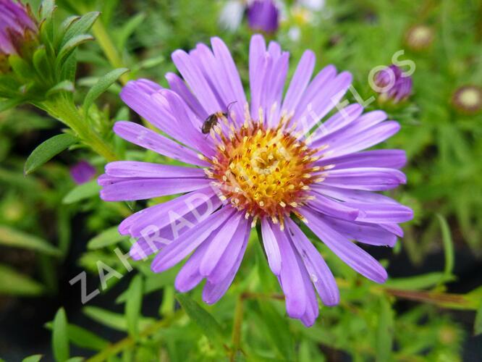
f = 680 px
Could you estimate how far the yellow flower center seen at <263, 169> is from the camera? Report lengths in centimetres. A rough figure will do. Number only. 10
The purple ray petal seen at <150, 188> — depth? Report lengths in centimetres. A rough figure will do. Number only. 8
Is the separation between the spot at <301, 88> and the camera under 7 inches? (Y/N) Y.
